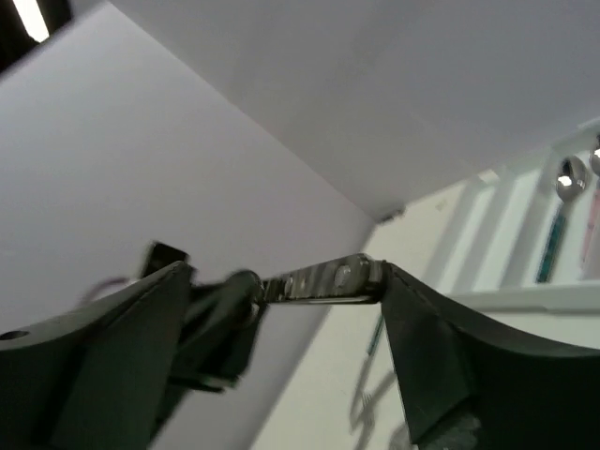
For my depth test, please say which of the spot at <476, 378> and the spot at <331, 416> is the farther object.
Answer: The spot at <331, 416>
For my depth test, please say which of the spot at <136, 322> and the spot at <374, 22> is the farther object.
Answer: The spot at <374, 22>
For my depth test, please say which of the spot at <185, 376> and the spot at <101, 422> is the farther object.
Answer: The spot at <185, 376>
